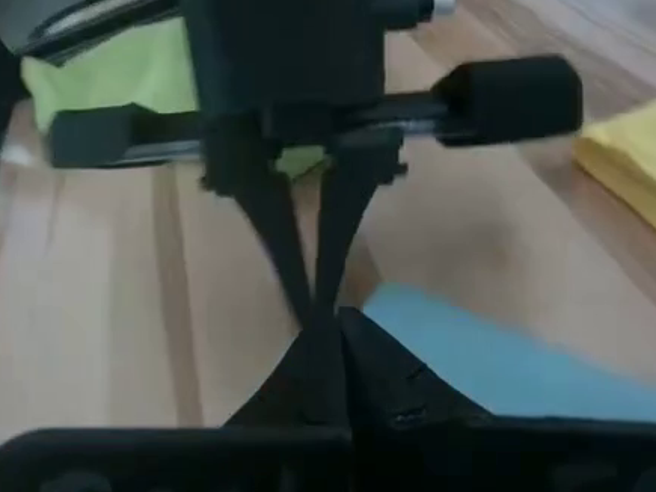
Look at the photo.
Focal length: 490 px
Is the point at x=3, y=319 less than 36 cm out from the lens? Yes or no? yes
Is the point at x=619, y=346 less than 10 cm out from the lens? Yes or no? no
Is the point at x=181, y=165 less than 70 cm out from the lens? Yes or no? yes
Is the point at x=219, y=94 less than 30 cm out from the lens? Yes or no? yes
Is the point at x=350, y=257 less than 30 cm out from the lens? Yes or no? yes
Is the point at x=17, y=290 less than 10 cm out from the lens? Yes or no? no
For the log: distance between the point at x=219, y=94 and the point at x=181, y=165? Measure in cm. 15.4 cm
